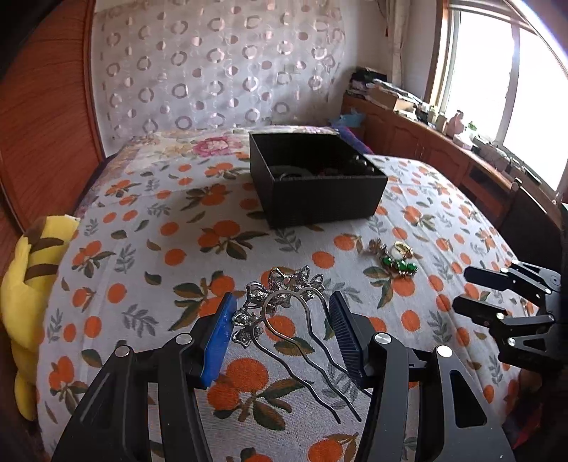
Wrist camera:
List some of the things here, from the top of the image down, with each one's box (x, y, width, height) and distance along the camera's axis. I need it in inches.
1. cardboard box: [368, 87, 47, 25]; 52.8 in
2. wooden cabinet: [385, 114, 39, 46]; 53.8 in
3. wooden cabinet: [364, 114, 26, 40]; 62.7 in
4. black box: [250, 133, 138, 95]; 7.8 in
5. wooden cabinet: [421, 136, 49, 49]; 41.3 in
6. green gemstone jewelry: [369, 239, 49, 37]; 7.5 in
7. gold ring: [394, 241, 20, 18]; 8.3 in

